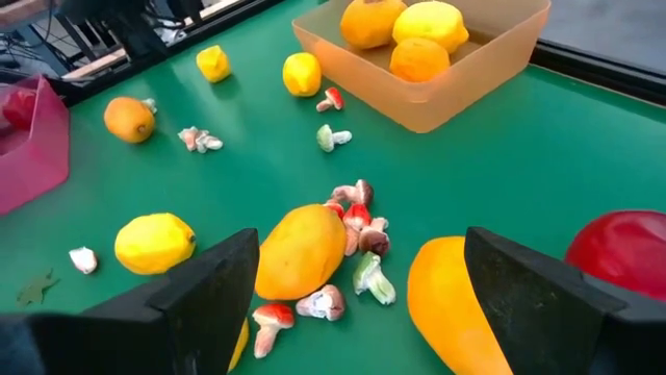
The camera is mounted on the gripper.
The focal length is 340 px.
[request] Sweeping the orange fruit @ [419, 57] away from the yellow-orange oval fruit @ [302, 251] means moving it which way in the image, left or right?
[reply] Right
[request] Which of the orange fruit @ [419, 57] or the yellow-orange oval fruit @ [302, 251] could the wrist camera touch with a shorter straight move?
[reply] The yellow-orange oval fruit
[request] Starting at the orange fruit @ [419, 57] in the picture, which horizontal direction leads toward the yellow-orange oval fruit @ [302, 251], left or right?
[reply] Left
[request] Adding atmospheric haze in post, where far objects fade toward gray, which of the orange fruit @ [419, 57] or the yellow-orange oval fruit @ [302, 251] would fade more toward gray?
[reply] The orange fruit
